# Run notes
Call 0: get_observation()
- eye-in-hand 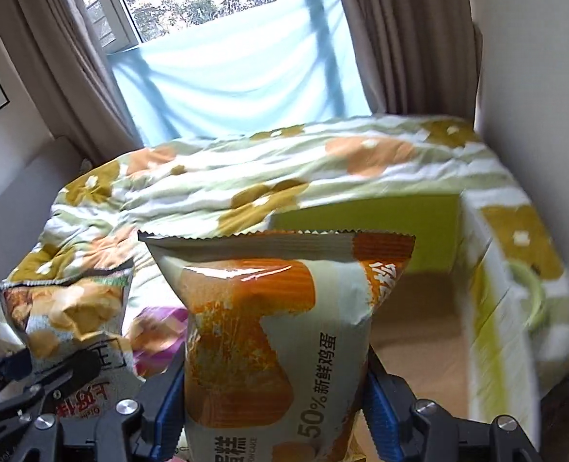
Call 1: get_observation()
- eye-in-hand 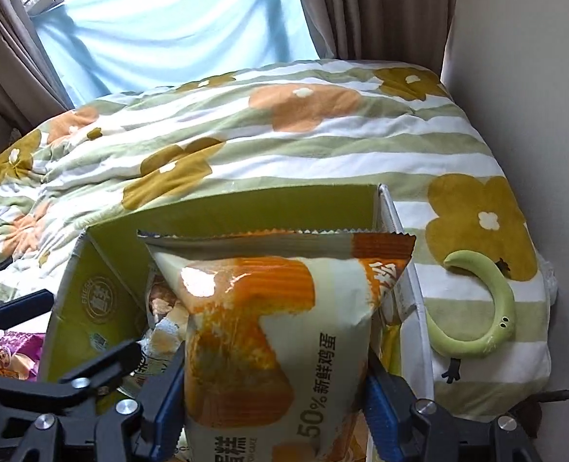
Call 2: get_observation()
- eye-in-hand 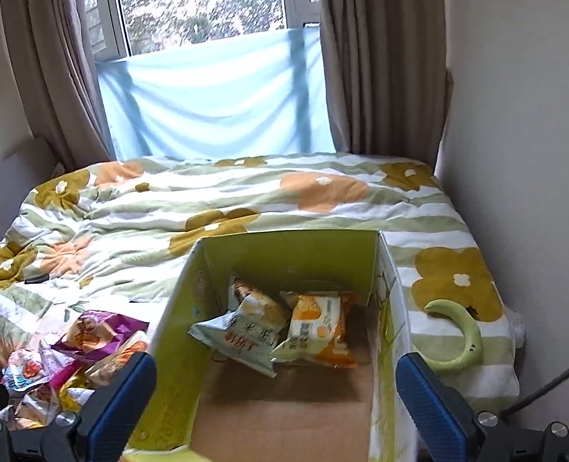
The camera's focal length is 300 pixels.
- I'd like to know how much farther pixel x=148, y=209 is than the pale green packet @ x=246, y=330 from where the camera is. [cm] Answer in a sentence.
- Seen from the camera, pixel x=148, y=209 lies further off than the pale green packet @ x=246, y=330 by about 69.1 cm.
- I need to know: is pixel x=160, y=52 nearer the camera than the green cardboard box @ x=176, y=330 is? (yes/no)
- No.
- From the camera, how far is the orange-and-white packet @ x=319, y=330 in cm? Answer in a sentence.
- The orange-and-white packet @ x=319, y=330 appears at a camera distance of 34.3 cm.
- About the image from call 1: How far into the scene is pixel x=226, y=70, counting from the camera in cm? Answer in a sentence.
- The camera is separated from pixel x=226, y=70 by 124.1 cm.
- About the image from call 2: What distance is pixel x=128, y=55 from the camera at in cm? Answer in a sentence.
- The camera is separated from pixel x=128, y=55 by 128.1 cm.
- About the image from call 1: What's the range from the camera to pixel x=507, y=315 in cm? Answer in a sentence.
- Pixel x=507, y=315 sits 37.8 cm from the camera.
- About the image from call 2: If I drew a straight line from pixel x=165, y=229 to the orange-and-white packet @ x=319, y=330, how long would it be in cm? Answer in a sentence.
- distance from pixel x=165, y=229 to the orange-and-white packet @ x=319, y=330 is roughly 79.8 cm
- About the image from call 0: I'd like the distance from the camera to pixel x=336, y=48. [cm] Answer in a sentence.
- Seen from the camera, pixel x=336, y=48 lies at a depth of 124.3 cm.
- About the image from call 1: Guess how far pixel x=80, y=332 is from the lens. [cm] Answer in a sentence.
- From the lens, pixel x=80, y=332 is about 19.5 cm away.
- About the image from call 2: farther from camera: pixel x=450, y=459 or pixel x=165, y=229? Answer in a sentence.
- Comparing pixel x=450, y=459 with pixel x=165, y=229, the object at greater depth is pixel x=165, y=229.
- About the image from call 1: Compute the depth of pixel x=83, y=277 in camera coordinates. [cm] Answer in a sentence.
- Pixel x=83, y=277 is at a depth of 21.2 cm.
